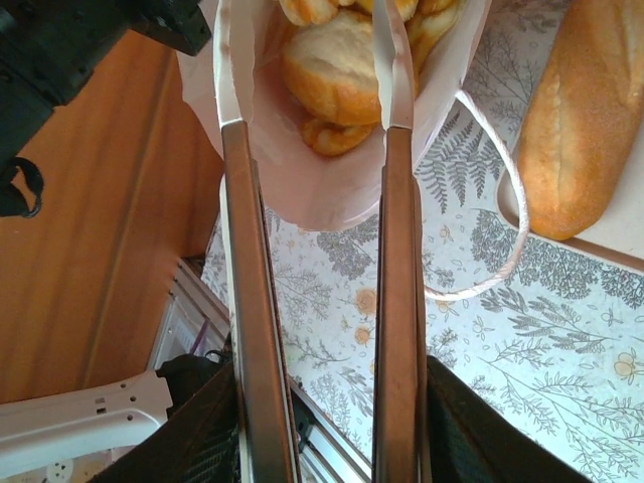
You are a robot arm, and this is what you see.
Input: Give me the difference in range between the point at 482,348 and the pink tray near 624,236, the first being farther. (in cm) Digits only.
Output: 6.6
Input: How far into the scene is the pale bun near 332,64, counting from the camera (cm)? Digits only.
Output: 31.8
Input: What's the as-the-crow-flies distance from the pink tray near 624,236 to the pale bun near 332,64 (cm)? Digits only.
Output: 25.5
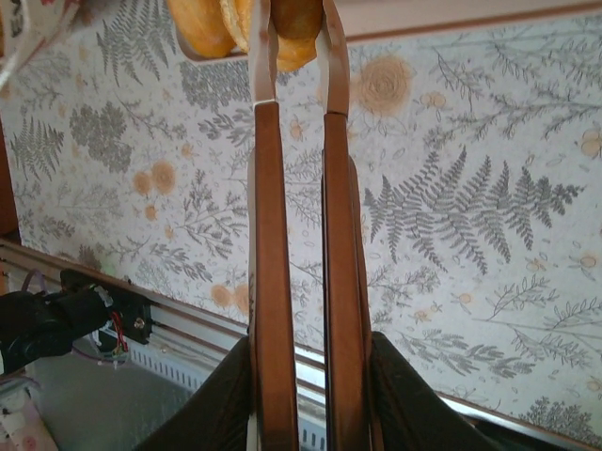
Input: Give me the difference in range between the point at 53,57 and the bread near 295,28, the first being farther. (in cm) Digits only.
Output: 37.3
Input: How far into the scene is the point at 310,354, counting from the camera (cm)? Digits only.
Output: 38.8
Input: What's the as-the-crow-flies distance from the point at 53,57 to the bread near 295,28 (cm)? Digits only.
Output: 53.0
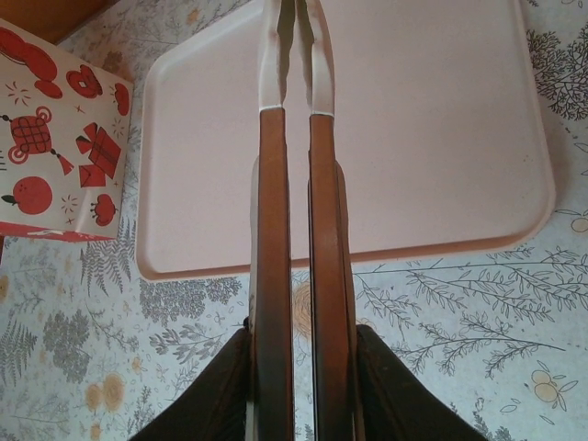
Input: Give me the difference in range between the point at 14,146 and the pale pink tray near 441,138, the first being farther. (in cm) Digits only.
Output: 10.1
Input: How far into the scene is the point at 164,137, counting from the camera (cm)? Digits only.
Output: 41.4
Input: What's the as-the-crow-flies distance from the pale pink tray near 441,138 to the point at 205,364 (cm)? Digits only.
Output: 27.7
